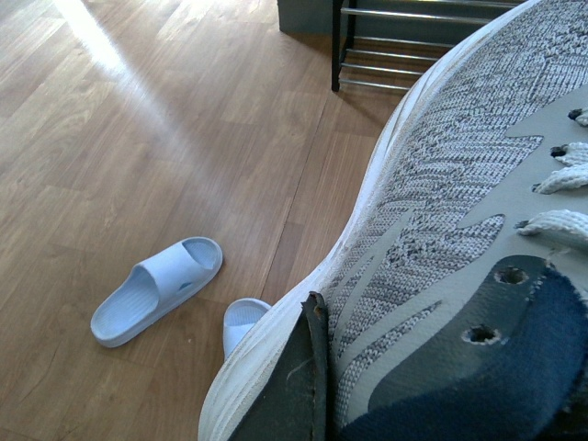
the spot at pixel (x=305, y=67) depth (from camera) (mm): 965
the spot at pixel (x=412, y=197) depth (from camera) (mm): 101
the spot at pixel (x=254, y=60) depth (from camera) (mm): 1004
